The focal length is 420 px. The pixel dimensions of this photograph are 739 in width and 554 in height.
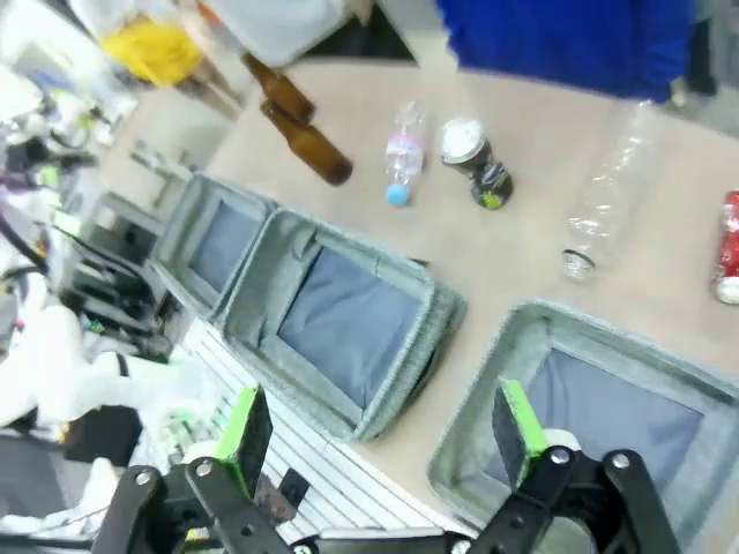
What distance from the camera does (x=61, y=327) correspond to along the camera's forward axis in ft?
2.138

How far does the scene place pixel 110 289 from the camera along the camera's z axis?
6.344ft

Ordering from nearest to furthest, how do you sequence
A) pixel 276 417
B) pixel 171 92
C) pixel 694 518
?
pixel 694 518 < pixel 276 417 < pixel 171 92

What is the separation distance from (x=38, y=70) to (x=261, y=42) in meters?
4.580

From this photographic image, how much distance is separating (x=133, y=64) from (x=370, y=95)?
1.640m

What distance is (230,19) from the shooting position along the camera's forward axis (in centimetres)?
73.0

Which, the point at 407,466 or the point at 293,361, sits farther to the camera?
the point at 293,361

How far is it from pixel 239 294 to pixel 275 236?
101mm

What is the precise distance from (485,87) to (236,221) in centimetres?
52.0

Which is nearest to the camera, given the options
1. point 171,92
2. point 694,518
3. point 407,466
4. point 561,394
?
point 694,518

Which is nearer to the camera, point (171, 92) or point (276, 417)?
point (276, 417)

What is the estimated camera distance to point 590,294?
17.02 inches

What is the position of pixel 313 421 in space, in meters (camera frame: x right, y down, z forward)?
(-0.068, 0.163, 0.479)

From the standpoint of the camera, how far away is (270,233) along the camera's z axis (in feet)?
1.918

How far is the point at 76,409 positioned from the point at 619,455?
2.803 feet

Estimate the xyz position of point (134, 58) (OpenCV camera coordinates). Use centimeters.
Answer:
(-114.3, -110.2, 159.0)

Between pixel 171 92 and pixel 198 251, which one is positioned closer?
pixel 198 251

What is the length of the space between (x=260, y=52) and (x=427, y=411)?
830 mm

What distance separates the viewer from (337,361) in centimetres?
56.9

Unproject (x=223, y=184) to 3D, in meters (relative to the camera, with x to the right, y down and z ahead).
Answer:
(-0.275, -0.190, 0.735)

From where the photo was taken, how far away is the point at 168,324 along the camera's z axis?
2.033 metres

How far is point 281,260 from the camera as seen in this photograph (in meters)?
0.630

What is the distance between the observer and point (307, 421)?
0.483 meters
